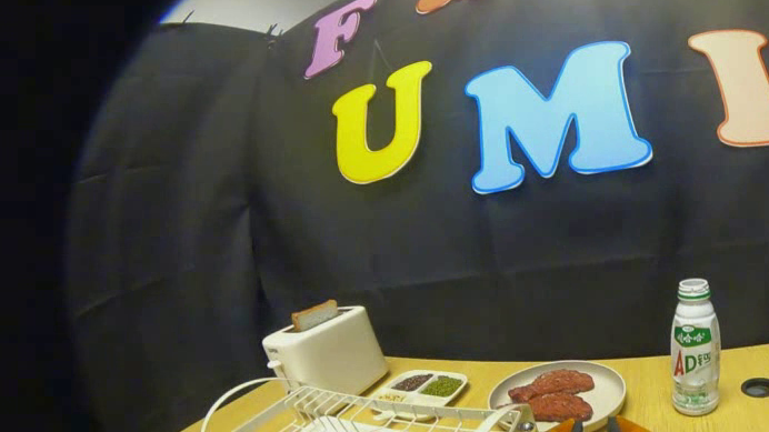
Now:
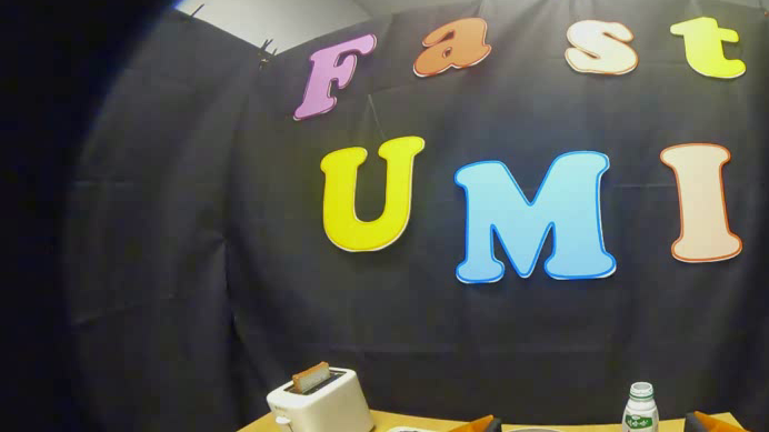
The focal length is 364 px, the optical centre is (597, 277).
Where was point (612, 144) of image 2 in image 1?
[632, 36]
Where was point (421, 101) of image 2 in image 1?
[426, 32]
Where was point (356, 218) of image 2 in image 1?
[367, 149]
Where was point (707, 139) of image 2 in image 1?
[737, 26]
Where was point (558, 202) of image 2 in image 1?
[578, 94]
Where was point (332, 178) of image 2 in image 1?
[344, 118]
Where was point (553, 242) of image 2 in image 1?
[577, 134]
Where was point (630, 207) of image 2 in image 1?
[661, 93]
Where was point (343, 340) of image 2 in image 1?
[361, 280]
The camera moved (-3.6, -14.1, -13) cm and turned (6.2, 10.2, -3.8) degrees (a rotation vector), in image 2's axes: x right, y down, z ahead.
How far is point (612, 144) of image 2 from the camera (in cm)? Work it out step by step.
In image 1: (632, 36)
Lens distortion: too large to triangulate
Depth ≈ 74.6 cm
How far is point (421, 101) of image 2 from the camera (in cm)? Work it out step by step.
In image 1: (426, 32)
Lens distortion: too large to triangulate
Depth ≈ 72.5 cm
